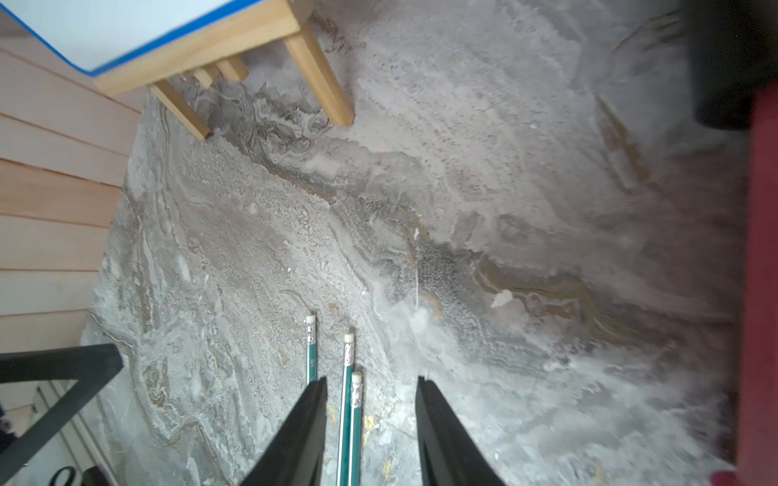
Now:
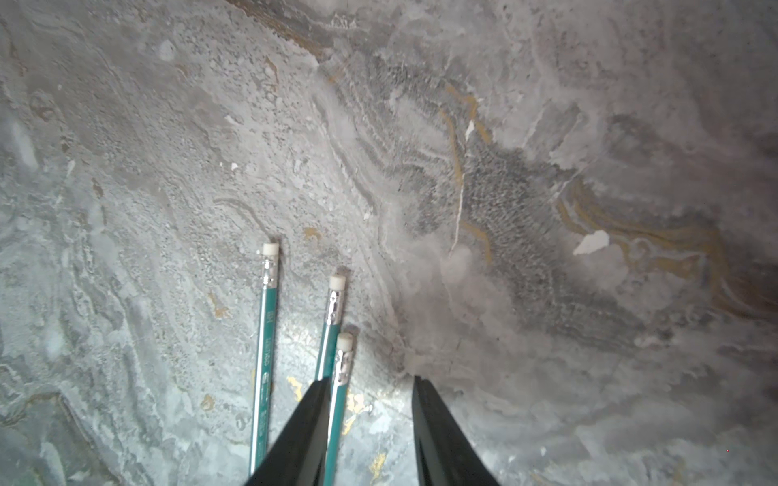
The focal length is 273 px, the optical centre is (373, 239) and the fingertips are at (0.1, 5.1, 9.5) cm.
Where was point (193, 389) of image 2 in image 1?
[272, 416]
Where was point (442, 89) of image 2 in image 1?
[398, 211]
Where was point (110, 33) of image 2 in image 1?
[225, 202]
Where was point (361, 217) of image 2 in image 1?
[360, 294]
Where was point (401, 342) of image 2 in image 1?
[392, 376]
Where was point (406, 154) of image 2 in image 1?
[382, 252]
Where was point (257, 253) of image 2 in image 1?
[304, 322]
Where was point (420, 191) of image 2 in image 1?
[392, 274]
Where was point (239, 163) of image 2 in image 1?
[292, 267]
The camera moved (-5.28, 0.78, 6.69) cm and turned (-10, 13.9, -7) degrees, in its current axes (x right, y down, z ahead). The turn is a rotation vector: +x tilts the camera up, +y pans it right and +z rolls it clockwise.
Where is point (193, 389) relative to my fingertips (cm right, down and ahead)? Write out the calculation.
Same point in image 1: (272, 416)
Lens distortion: small, but non-square pixels can throw off triangulation
Depth by eye ≈ 13.9 cm
Right of the camera ≈ -9.2 cm
Down from the camera ≈ 7.1 cm
Offset = (right, down, depth) − fingertips = (-9.2, 7.1, 13.9) − (0.1, 5.1, 9.5) = (-9.3, 2.0, 4.4) cm
Would closing now pinch that exact spot? no
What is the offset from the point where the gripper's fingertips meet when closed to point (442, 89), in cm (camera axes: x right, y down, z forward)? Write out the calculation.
Same point in image 1: (398, 211)
Lens distortion: small
Corrected for the turn = (398, 211) rotated by (10, -13.9, 7) degrees = (338, 160)
Shift in x = 338 − 442 = -104 px
Pixels from centre = 338 − 373 = -35 px
Depth = (focal length × move right − pixels from centre × move ahead) ÷ shift = (273 × (-5.28) − (-35) × 6.69) ÷ (-104) = (-1441.44 − (-234.15)) ÷ (-104) = -1207.29 ÷ (-104) = 11.6 cm
Right of the camera ≈ 2.9 cm
Down from the camera ≈ -6.0 cm
Offset = (right, down, depth) − fingertips = (2.9, -6.0, 11.6) − (0.1, 5.1, 9.5) = (2.8, -11.1, 2.1) cm
Would closing now pinch that exact spot? no
